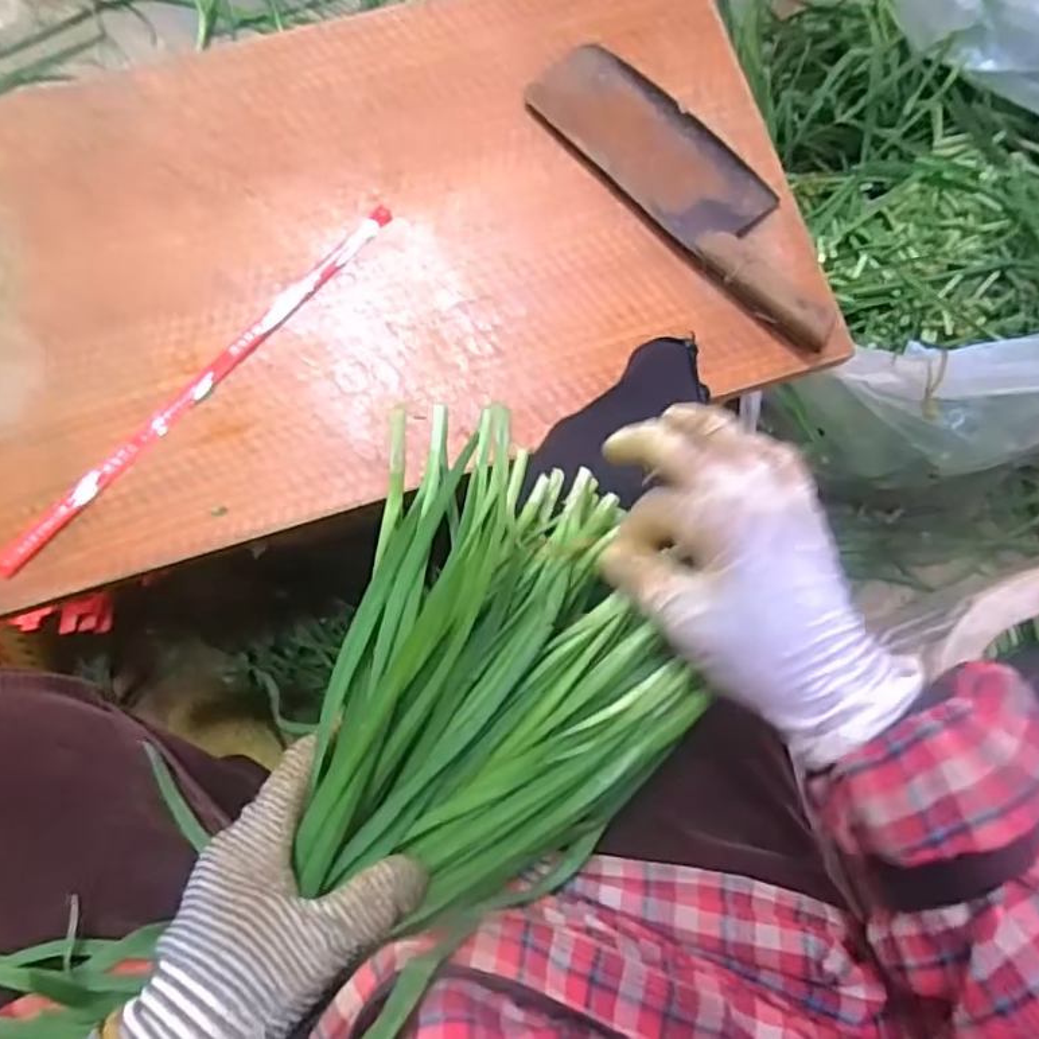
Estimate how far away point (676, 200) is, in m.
0.522
